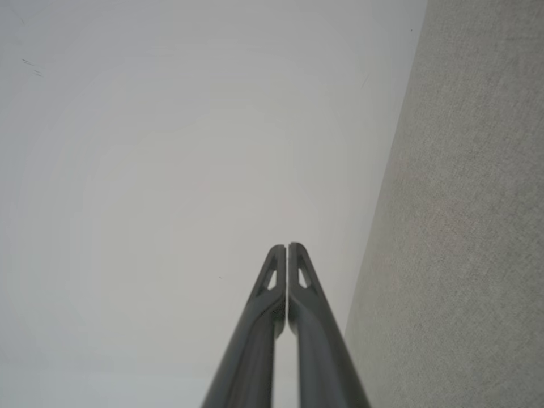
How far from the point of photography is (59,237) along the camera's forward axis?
0.589 meters

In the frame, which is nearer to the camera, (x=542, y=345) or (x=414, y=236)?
(x=542, y=345)

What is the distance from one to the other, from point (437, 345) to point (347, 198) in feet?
1.254

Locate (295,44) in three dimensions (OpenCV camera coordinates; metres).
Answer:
(0.040, -0.274, 0.474)

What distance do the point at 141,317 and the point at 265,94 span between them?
599mm

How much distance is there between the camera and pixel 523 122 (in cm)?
15.3

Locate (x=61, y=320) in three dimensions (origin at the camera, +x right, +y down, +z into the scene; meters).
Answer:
(-0.514, 0.285, 0.682)

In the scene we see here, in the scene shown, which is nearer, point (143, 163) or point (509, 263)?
point (509, 263)

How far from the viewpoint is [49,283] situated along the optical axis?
636mm

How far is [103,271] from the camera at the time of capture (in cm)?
63.1

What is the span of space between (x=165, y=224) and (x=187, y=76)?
0.297 meters

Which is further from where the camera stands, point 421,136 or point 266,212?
point 266,212

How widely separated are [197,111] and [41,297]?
57.9cm

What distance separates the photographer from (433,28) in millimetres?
270

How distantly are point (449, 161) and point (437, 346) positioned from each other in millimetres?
156

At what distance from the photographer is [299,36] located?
46.9cm

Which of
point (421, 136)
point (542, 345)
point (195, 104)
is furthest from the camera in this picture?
point (195, 104)

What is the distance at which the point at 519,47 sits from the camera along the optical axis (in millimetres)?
157

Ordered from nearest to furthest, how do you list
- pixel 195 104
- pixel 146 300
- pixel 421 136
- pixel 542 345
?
pixel 542 345 < pixel 421 136 < pixel 195 104 < pixel 146 300

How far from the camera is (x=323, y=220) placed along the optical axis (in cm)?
60.3

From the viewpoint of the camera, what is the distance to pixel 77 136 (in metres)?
0.505

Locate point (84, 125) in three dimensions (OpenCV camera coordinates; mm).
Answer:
(-333, -139, 497)

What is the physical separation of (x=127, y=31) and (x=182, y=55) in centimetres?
8.8
